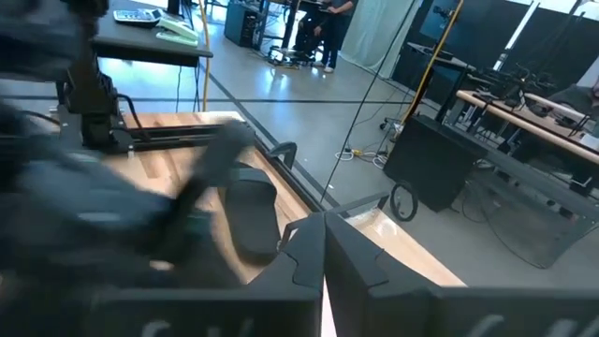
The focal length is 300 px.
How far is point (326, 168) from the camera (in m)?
2.57
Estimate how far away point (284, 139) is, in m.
2.80
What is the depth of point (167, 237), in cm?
15.3
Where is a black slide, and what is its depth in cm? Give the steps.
Pixel: (248, 193)
Edge pixels: (227, 220), (273, 207)
Size in the image = sqrt((273 - 227)^2 + (220 - 207)^2) = 48 px
Physical size: about 9.5 cm
Depth = focal length * physical size / size in the image = 300 * 9.5 / 48 = 59.4 cm
